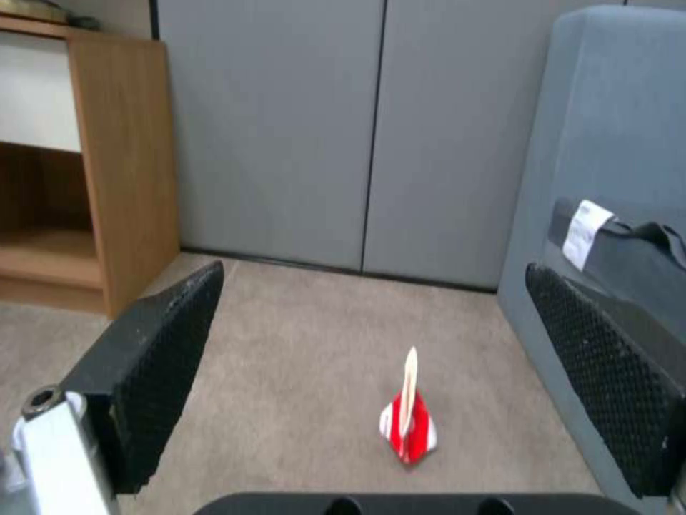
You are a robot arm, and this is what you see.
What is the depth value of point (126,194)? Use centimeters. about 76.0 centimeters
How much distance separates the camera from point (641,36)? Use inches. about 25.3 inches
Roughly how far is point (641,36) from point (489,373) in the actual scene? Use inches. about 21.8 inches
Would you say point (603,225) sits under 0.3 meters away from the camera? no
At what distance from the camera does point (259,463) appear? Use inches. about 20.0 inches
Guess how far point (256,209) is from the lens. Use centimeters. about 98.5 centimeters
